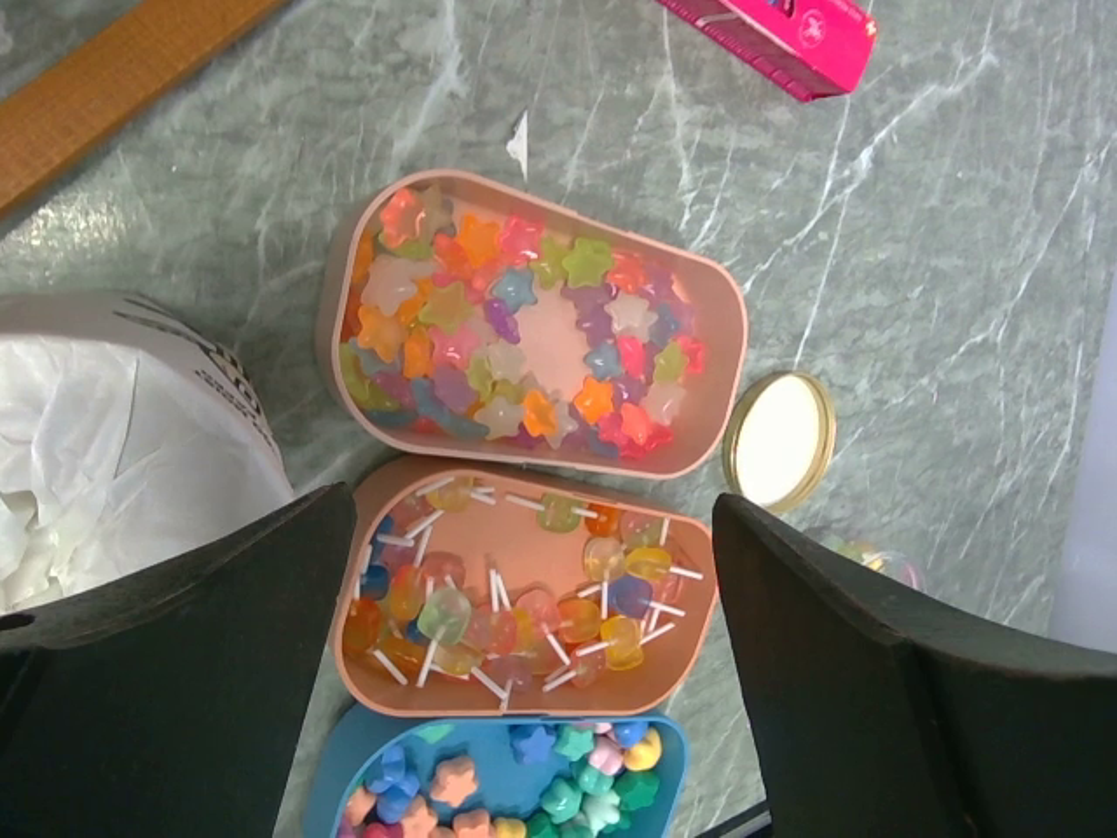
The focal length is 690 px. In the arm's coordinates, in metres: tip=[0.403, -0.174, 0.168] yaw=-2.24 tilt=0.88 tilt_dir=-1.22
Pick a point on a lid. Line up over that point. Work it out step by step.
Lid: pixel (777, 453)
Spot straight below the gripper: (376, 429)
Error right in the image ≈ 0.257 m
Error up in the image ≈ -0.043 m
Image right, in the arm's axes = (cos(yaw), sin(yaw)) = (cos(-2.24), sin(-2.24)) = (-0.620, -0.784)
Image up, in the arm's axes = (-sin(yaw), cos(yaw)) = (0.784, -0.620)
Move = error right * image right + error up * image up = 0.257 * (-0.620, -0.784) + (-0.043) * (0.784, -0.620) = (-0.193, -0.175) m
New position = tip + move = (0.403, -0.174) + (-0.193, -0.175) = (0.210, -0.349) m
Distance to move = sqrt((-0.193)^2 + (-0.175)^2) = 0.261 m
Lined up already (within 0.02 m)? 0.261 >= 0.02, so no
